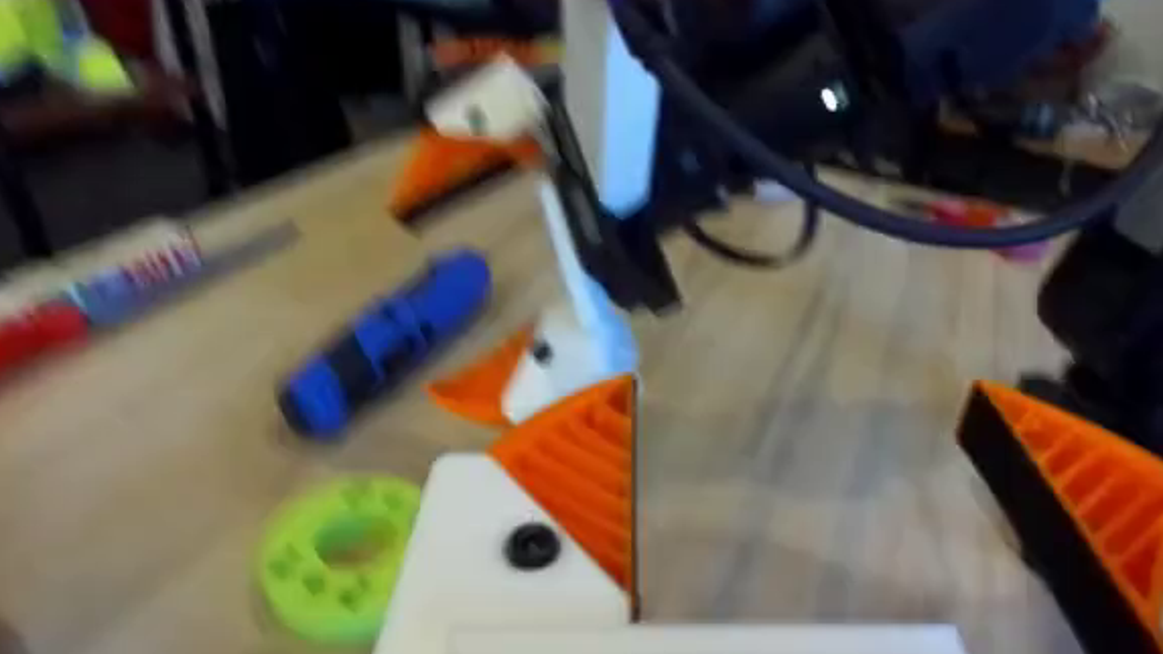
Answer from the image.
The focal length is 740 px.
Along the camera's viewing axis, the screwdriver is 18.7 in out.
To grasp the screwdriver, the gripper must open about 1.9 in.
